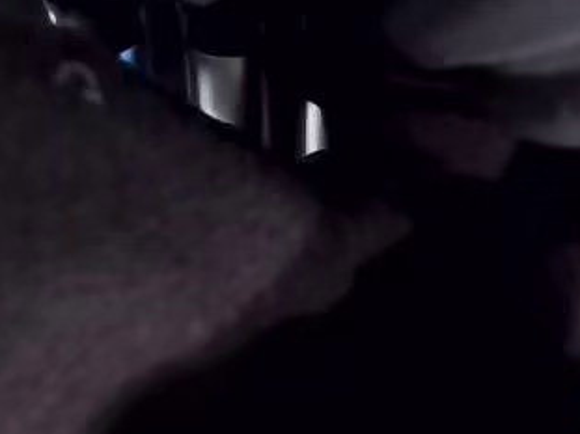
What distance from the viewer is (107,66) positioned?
0.176ft

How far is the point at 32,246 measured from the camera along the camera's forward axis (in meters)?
0.068

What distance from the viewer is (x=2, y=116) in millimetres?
59

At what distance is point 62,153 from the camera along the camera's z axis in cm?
5.7
